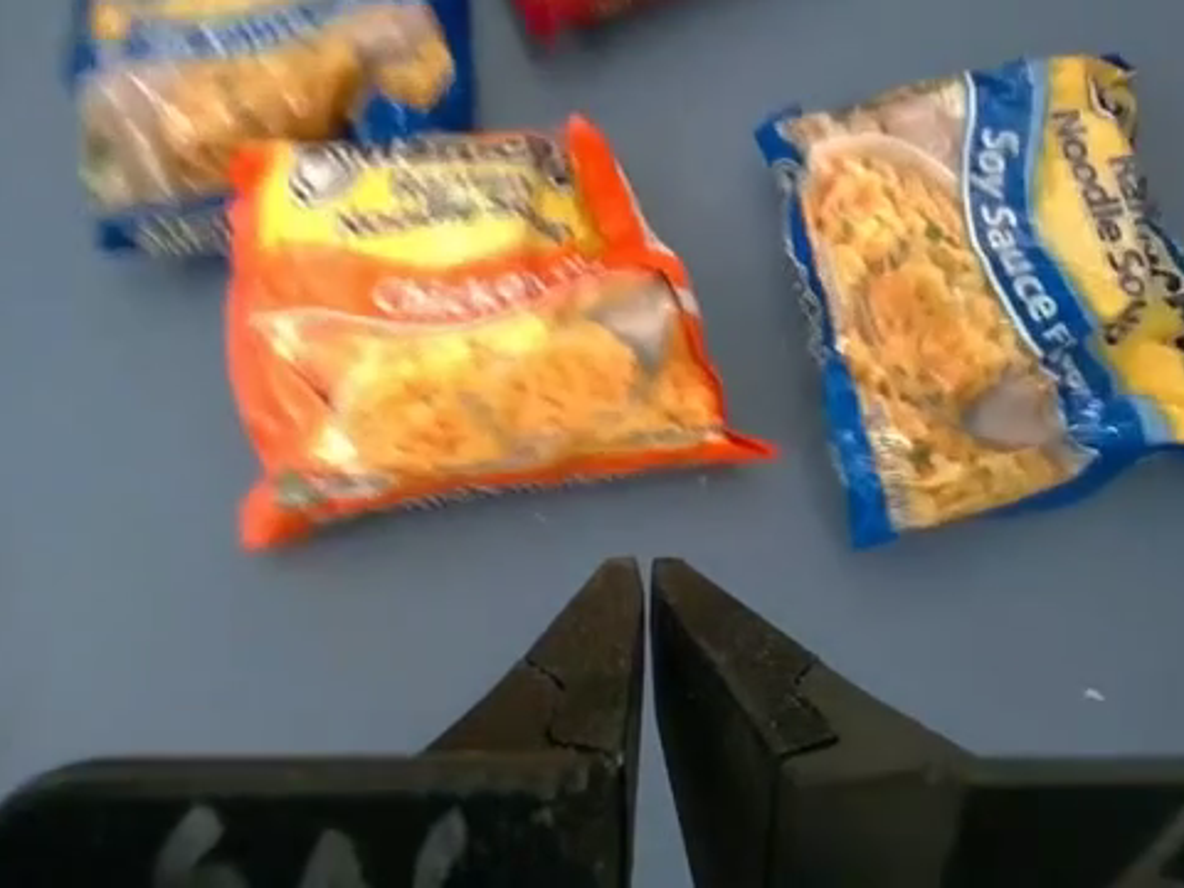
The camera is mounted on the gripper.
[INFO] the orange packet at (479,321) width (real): 0.128 m.
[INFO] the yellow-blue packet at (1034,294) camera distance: 0.195 m.
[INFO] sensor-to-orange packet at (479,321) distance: 0.201 m.
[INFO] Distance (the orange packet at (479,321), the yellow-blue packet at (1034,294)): 0.137 m.
